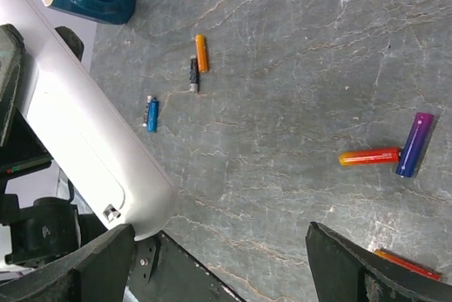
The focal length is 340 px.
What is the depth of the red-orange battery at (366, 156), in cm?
23.8
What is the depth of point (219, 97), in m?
0.373
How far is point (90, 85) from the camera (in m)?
0.148
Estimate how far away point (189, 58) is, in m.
0.410
